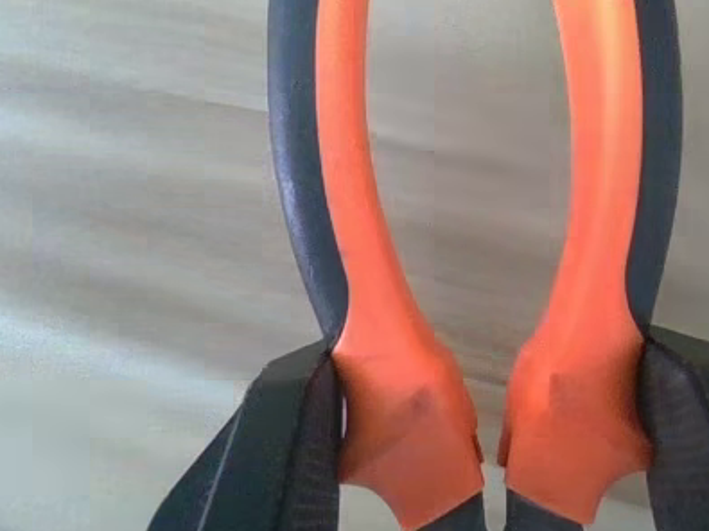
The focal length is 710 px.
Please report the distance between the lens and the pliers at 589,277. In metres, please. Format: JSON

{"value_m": 0.084}

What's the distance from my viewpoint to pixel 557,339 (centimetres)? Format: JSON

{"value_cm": 8.6}

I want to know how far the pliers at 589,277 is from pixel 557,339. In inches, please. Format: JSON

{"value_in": 0.3}

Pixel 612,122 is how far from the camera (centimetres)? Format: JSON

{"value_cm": 8.1}

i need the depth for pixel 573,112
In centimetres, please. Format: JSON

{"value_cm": 8.5}

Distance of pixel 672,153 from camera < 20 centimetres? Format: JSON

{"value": true}

